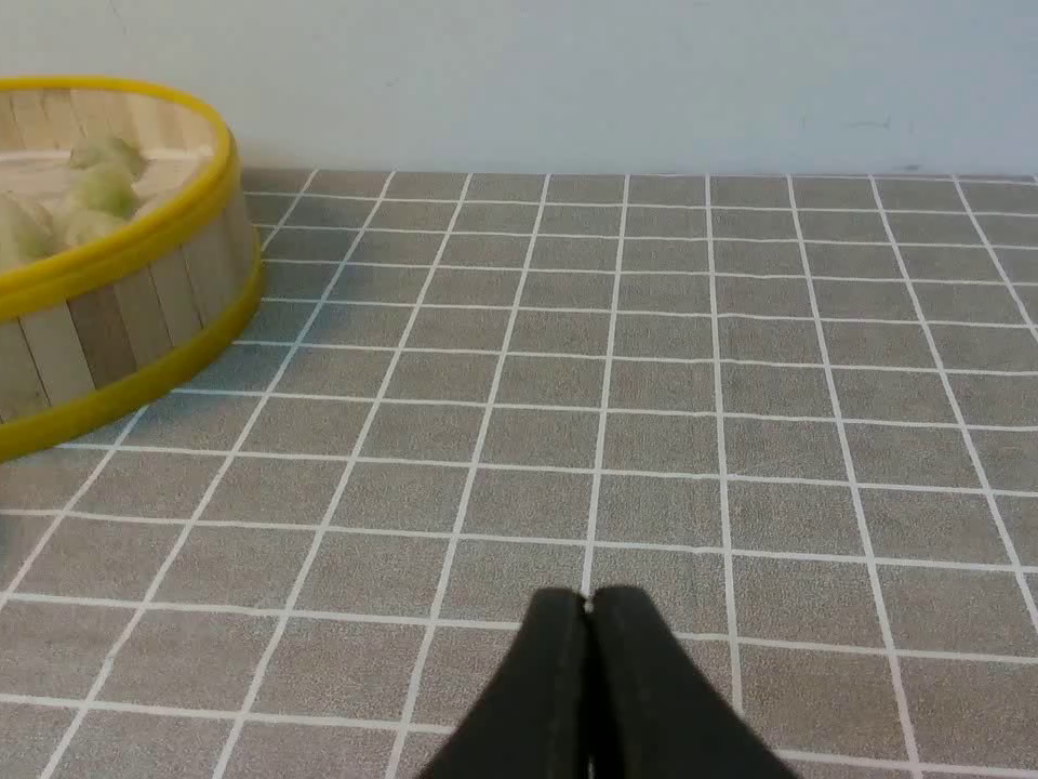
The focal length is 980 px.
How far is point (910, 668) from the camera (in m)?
0.299
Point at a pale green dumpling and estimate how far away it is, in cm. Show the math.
Location: (97, 149)
Opposite edges: (72, 148), (145, 160)
Span in pixels = √((145 - 72)² + (160 - 148)²) = 74 px
Real span ≈ 4.2 cm
Distance = focal length × real span / span in pixels = 980 × 4.2 / 74 = 55.6 cm
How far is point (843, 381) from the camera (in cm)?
42.5
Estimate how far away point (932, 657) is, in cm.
30.2
